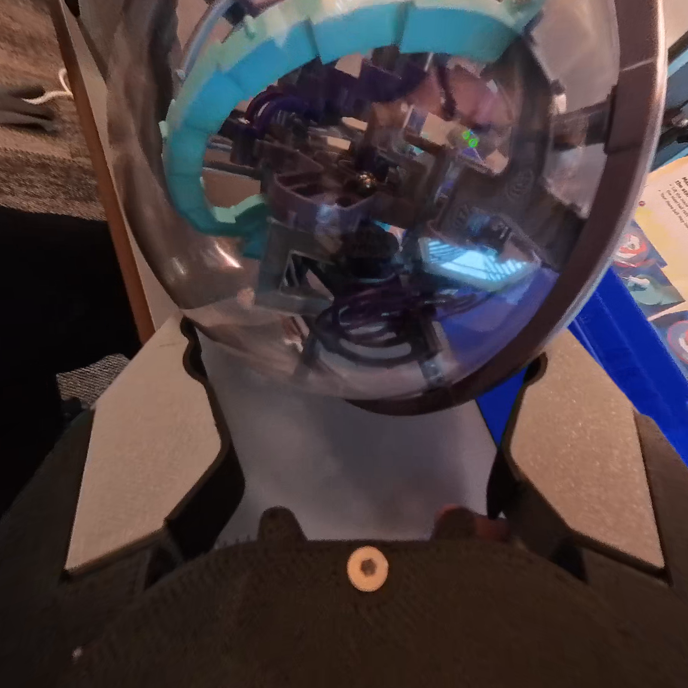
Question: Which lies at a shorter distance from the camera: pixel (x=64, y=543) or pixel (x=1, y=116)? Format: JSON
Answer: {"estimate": "pixel (x=64, y=543)"}

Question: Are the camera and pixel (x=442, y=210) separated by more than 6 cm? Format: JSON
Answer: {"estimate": true}

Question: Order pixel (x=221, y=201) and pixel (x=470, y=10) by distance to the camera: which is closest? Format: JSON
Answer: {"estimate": "pixel (x=470, y=10)"}

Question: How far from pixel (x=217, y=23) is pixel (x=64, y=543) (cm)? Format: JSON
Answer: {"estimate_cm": 10.6}

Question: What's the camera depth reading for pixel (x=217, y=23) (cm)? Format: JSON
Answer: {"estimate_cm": 7.6}

